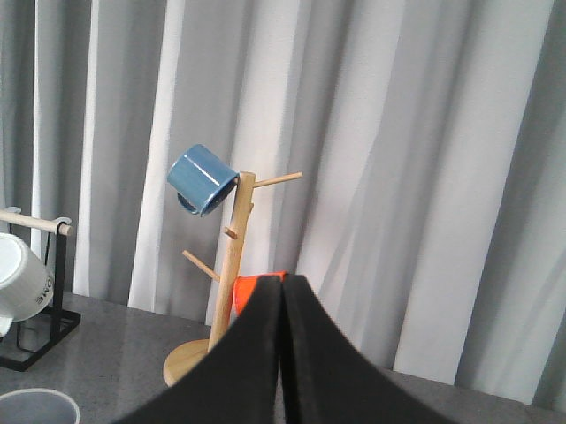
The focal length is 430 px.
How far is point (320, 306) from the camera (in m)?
0.093
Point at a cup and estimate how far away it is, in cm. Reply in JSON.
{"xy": [203, 180], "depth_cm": 54.1}
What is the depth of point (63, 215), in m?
0.753
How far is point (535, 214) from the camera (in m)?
0.615
